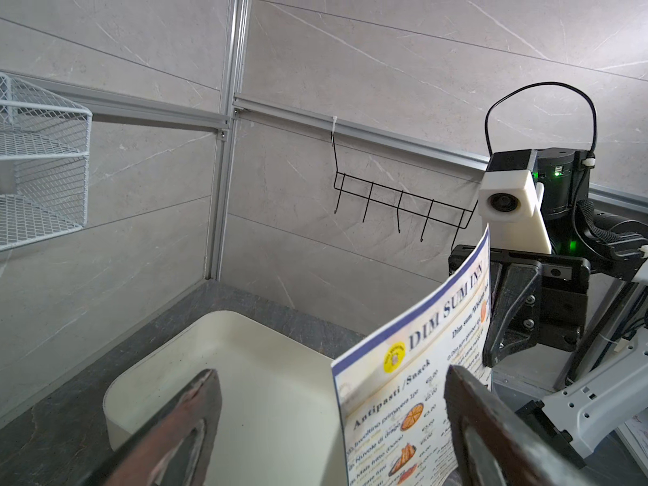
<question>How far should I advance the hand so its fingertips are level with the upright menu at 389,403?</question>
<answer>0.6 inches</answer>
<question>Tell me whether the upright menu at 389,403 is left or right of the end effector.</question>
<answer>right</answer>
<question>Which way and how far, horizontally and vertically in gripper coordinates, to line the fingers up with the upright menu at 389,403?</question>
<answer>right 1.0 inches and down 1.3 inches</answer>
